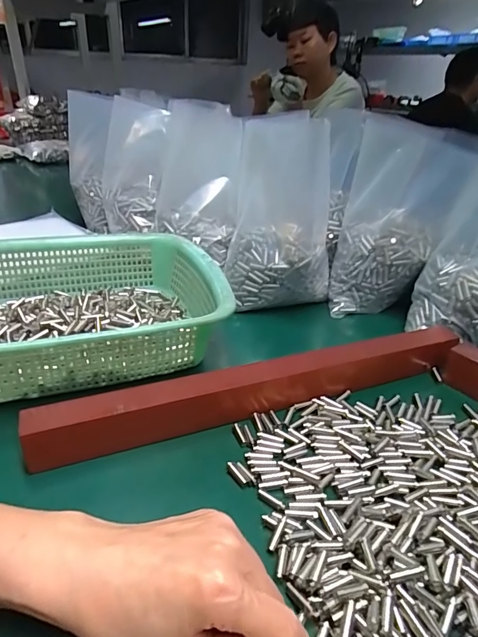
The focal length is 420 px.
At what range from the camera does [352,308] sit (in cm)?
53.9

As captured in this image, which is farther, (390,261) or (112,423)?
(390,261)

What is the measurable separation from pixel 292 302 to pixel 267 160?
0.575 ft

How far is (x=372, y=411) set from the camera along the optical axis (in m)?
0.37

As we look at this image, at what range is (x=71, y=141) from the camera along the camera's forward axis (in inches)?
29.57

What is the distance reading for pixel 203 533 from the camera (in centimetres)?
20.1

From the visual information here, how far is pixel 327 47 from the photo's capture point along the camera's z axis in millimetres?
1366

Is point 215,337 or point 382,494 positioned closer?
point 382,494

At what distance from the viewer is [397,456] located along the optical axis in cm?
32.3

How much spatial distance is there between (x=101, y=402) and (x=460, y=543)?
9.97 inches

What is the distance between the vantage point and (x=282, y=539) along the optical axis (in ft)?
0.84

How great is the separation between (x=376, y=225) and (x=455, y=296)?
4.87 inches

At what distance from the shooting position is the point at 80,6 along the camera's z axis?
135.9cm

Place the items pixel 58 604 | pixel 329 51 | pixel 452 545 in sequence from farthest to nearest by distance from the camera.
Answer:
1. pixel 329 51
2. pixel 452 545
3. pixel 58 604

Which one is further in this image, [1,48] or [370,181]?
[1,48]

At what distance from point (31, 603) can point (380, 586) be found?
0.17 metres

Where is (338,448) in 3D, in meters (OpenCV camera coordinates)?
(0.076, 0.100, 0.328)

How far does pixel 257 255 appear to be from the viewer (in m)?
0.50

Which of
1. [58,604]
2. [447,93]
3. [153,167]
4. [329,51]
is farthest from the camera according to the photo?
[447,93]

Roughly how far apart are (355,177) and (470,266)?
183 mm

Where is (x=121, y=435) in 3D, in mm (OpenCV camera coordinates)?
(-86, 86, 311)

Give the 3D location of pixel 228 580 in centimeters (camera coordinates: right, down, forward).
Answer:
(-0.5, 10.9, 17.7)

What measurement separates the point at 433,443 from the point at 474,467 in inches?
1.22
